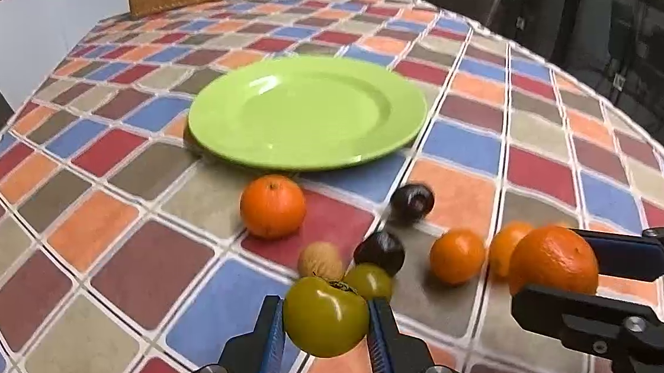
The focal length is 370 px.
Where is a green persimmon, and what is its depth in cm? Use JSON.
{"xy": [326, 316], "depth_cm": 11.0}
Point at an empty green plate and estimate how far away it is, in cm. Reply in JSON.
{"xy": [305, 111], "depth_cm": 33.6}
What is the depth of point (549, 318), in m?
0.11
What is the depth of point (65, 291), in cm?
19.4
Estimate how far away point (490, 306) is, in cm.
19.0
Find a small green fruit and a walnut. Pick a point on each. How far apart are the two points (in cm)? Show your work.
Small green fruit: at (369, 281), depth ~ 17.8 cm
Walnut: at (319, 260), depth ~ 18.9 cm
Offset in the image plane ~ 2.7 cm
Depth offset = 18.9 - 17.8 = 1.1 cm
Straight-line distance = sqrt(offset in the image plane**2 + depth offset**2) = sqrt(2.7**2 + 1.1**2) = 2.9 cm
